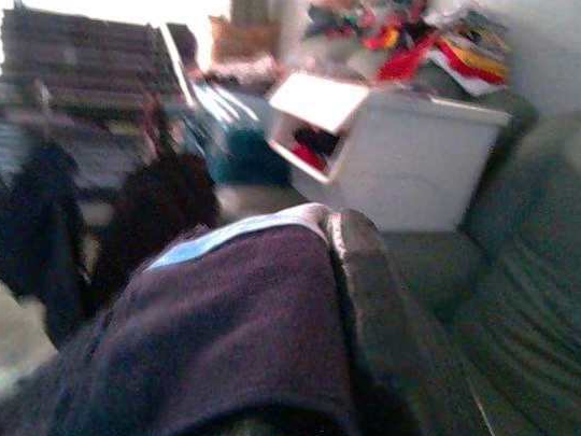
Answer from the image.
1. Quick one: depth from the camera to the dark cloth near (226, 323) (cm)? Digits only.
6.3
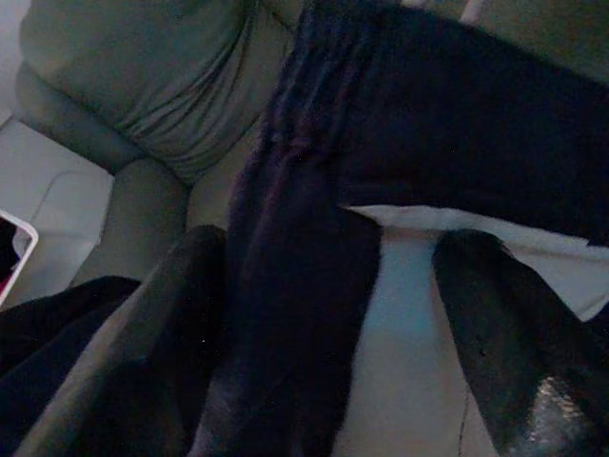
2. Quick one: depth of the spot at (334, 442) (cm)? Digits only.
8.6
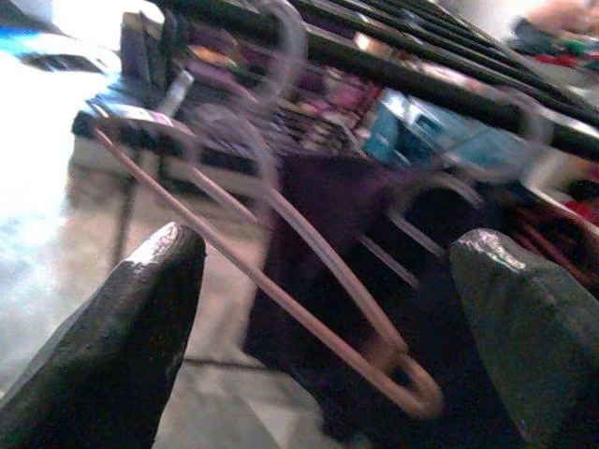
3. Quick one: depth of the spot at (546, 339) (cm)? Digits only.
6.8
